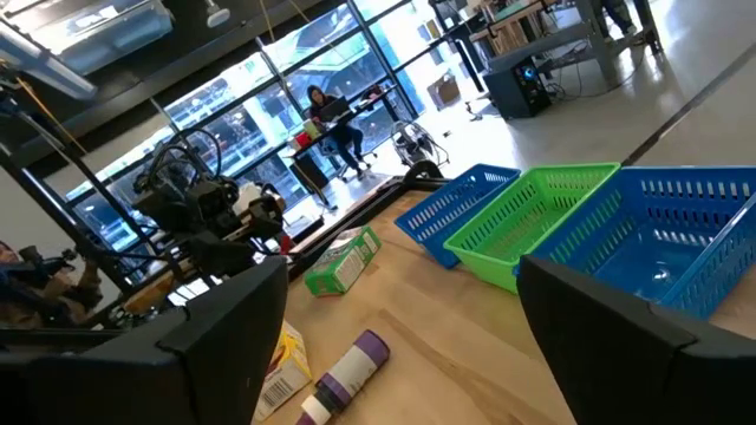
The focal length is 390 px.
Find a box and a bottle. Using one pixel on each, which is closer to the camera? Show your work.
Box: at (332, 276), depth: about 56.1 cm
Bottle: at (343, 381), depth: about 35.7 cm
Comparison: 35.7 < 56.1
Answer: bottle
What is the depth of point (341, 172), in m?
4.285
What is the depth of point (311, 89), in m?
4.082
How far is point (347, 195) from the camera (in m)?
3.793
